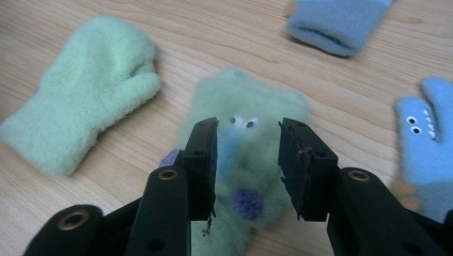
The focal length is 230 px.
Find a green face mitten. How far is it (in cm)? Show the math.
Position in the image: (99, 80)
Endpoints: (31, 162), (140, 31)
Apparent size = √((140 - 31)² + (162 - 31)²) = 170 px
Actual size ≈ 11.0 cm
Distance = focal length × actual size / apparent size = 230 × 11.0 / 170 = 14.9 cm
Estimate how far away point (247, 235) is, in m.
0.097
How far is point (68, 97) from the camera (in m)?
0.148
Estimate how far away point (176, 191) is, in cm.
6.2
